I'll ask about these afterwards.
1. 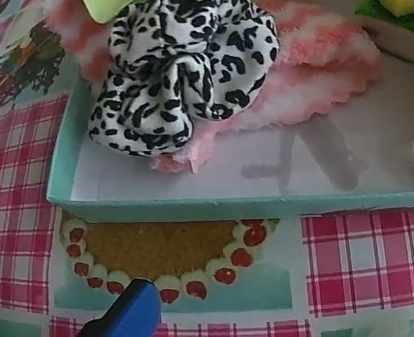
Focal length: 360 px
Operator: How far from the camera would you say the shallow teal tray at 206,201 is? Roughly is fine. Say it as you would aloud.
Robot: Eleven centimetres.
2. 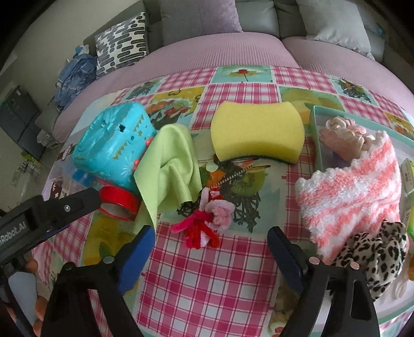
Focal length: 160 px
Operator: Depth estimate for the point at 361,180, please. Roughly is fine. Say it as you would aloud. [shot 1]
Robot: Thirteen centimetres.
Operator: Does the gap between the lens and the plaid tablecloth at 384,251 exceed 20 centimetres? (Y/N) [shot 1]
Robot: N.
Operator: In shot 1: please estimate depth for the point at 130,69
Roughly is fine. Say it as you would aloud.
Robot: Twelve centimetres.
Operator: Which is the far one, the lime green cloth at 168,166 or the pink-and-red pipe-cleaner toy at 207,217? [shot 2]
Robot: The lime green cloth.
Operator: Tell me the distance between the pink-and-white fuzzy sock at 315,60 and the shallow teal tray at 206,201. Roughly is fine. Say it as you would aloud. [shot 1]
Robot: Eight centimetres.
